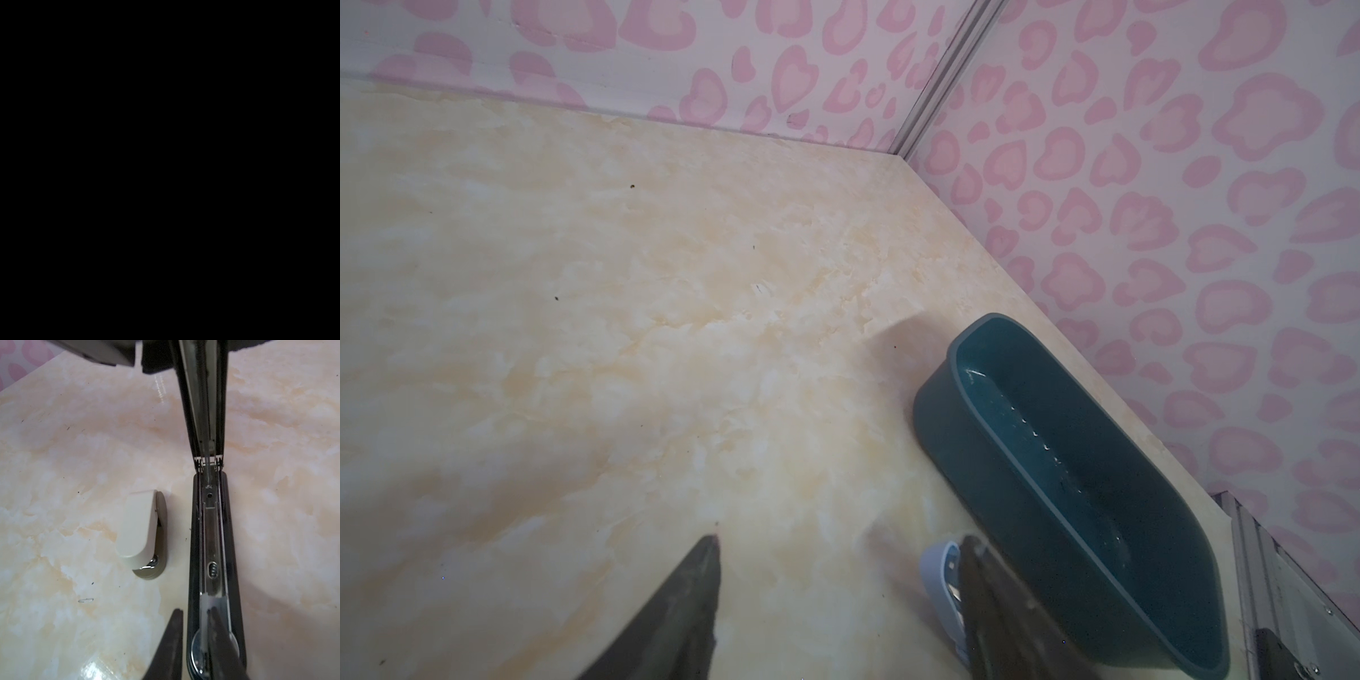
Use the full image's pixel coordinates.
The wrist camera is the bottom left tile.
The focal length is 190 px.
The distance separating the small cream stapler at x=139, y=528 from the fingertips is six centimetres.
